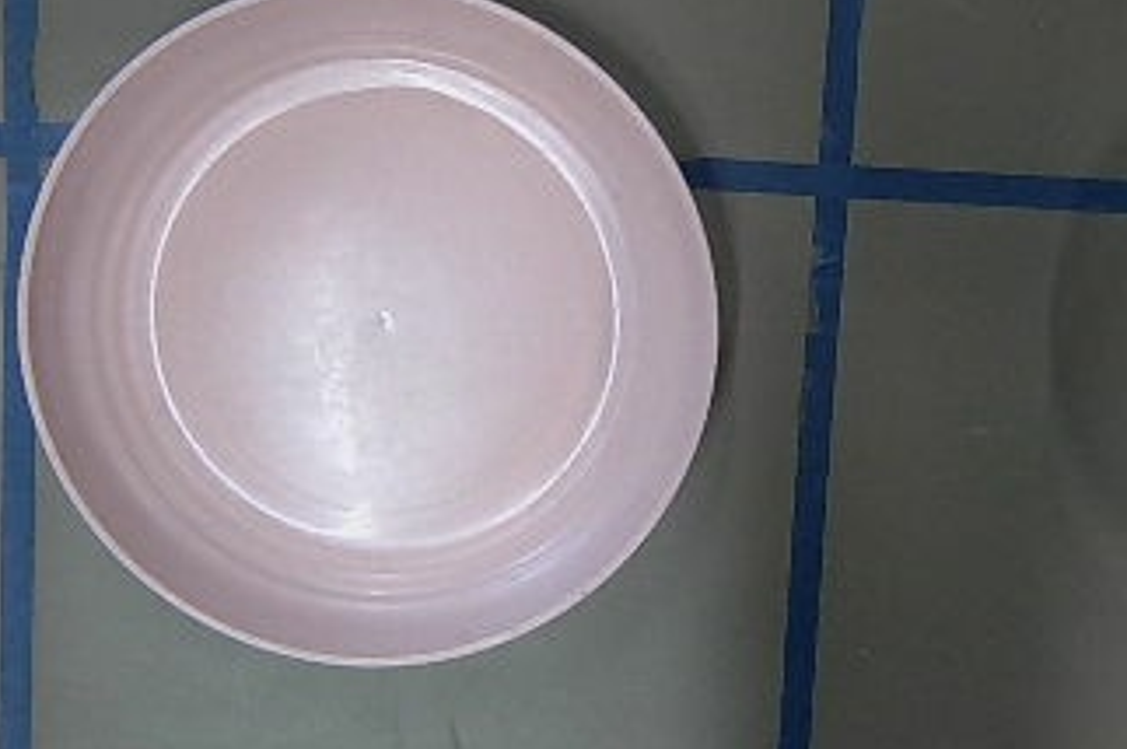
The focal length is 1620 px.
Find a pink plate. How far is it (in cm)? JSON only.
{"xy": [372, 292], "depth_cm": 49.5}
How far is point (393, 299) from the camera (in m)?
0.496
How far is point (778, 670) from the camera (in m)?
0.513
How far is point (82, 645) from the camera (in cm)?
50.7
